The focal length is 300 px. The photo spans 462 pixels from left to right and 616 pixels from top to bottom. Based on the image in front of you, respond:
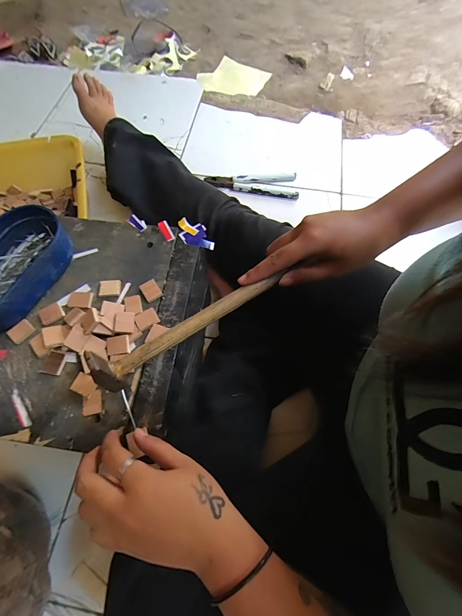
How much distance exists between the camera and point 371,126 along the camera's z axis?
2.751 feet

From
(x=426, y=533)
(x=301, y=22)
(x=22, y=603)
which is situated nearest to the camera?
(x=426, y=533)

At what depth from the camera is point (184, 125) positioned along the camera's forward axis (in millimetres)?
791

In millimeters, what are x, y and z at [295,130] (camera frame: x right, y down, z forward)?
(181, -497, 827)

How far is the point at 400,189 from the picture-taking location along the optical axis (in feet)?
0.988

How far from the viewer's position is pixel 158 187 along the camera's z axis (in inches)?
23.09

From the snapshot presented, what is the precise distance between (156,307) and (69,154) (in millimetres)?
476

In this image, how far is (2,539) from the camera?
1.078ft

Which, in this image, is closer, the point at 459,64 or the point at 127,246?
the point at 127,246

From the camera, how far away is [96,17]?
1204 millimetres

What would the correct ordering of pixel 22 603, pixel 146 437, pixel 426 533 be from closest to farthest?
1. pixel 426 533
2. pixel 146 437
3. pixel 22 603

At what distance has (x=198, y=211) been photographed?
550 millimetres

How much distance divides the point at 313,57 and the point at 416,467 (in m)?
1.353

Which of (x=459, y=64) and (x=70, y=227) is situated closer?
(x=70, y=227)

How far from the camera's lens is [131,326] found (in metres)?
0.330

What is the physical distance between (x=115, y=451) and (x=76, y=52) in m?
1.301

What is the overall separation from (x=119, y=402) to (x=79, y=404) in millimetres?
42

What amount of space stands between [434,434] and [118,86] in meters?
1.069

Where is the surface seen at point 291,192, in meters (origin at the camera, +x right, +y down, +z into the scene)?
(0.139, -0.265, 0.679)

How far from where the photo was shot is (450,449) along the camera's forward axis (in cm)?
16.8

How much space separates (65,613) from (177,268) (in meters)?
0.483

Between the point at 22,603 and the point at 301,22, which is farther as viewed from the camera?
the point at 301,22

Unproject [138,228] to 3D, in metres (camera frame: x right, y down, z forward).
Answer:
(-0.124, -0.107, 0.397)
